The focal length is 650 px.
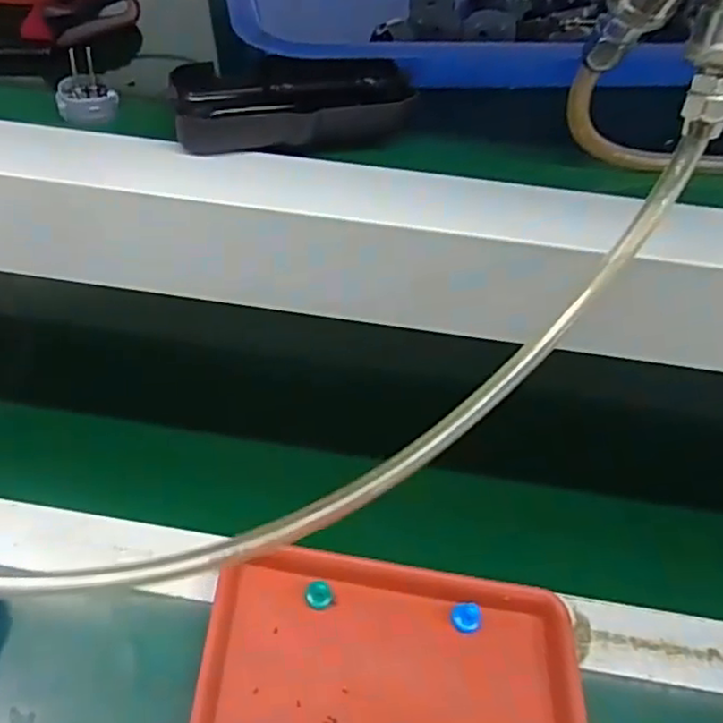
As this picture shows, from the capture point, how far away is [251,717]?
417 mm

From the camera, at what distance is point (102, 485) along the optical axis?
56.4cm

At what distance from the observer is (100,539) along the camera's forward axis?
18.08 inches

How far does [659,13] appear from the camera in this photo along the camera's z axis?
0.24 metres

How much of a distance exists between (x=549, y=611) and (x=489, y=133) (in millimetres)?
324

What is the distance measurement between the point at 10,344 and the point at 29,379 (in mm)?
51

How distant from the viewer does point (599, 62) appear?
265 mm

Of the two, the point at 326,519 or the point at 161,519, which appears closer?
the point at 326,519

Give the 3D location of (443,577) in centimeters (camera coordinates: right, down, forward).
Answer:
(5.2, 15.2, 48.8)

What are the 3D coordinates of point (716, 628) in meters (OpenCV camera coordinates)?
(0.238, 0.184, 0.514)

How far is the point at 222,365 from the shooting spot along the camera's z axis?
85.8cm

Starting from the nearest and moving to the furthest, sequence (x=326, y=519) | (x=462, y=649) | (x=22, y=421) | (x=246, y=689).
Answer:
(x=326, y=519), (x=246, y=689), (x=462, y=649), (x=22, y=421)

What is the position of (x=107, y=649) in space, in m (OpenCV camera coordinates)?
(-0.171, 0.191, 0.419)

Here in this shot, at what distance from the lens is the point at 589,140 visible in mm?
300

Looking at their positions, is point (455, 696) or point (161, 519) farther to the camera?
point (161, 519)

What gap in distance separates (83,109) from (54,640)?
1.107 ft

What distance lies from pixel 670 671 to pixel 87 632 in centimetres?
39.4

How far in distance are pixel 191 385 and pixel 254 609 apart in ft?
1.49

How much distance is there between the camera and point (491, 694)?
45.8cm

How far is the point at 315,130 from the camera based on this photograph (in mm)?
285

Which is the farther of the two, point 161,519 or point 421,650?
point 161,519

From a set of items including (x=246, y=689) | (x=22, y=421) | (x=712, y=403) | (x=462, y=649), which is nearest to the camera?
(x=246, y=689)

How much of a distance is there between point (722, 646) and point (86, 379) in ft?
2.29
